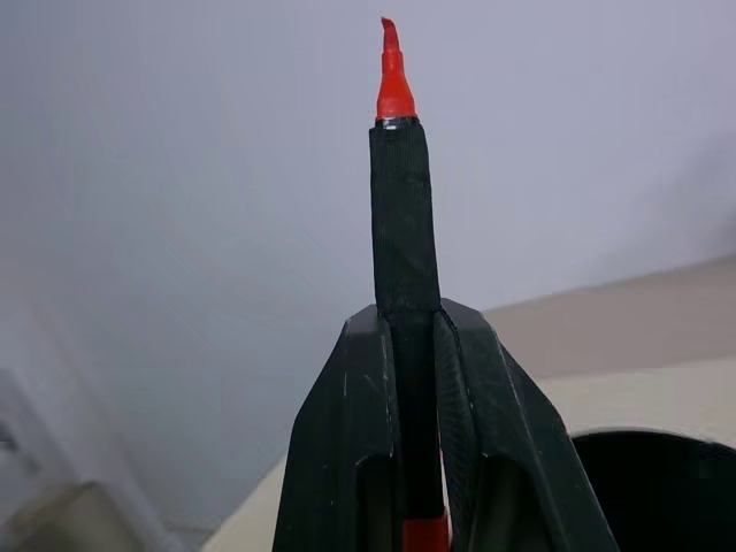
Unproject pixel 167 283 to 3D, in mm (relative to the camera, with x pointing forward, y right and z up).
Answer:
(872, -391, -14)

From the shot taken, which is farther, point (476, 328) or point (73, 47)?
point (73, 47)

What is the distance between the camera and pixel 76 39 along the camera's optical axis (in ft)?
2.581

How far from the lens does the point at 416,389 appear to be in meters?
0.086

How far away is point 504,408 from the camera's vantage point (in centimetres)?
6.4

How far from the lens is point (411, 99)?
4.04 inches

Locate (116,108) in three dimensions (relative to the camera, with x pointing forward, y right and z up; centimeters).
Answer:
(80.2, -45.3, 30.1)

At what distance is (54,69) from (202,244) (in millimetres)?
426

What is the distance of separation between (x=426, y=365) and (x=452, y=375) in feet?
0.051

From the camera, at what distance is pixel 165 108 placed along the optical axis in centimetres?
77.1

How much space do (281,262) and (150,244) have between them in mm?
290

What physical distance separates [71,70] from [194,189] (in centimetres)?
32.3

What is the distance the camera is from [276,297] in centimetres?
78.3

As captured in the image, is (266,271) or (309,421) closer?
(309,421)

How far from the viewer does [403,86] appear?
0.103m

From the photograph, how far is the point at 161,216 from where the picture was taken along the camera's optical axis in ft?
2.720

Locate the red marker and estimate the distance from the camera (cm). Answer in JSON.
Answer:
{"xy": [403, 219], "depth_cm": 9.5}

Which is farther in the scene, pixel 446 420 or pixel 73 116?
pixel 73 116
